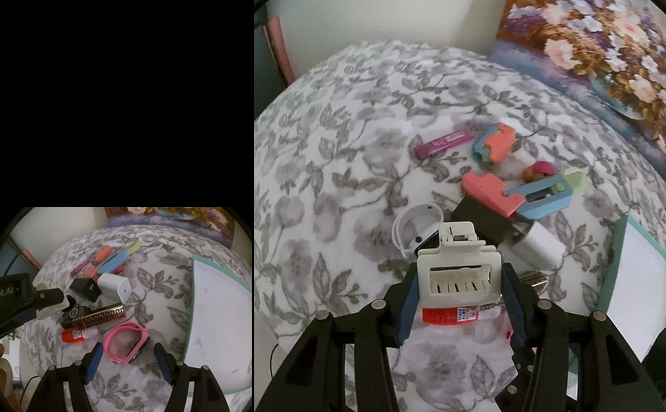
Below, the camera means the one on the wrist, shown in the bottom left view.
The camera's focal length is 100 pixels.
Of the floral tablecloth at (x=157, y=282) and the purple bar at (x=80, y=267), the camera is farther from the purple bar.
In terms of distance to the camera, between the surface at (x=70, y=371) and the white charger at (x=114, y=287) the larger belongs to the white charger at (x=114, y=287).
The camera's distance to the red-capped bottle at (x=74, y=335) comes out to 14.0 centimetres.
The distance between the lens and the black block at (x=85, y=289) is 14.2 centimetres.
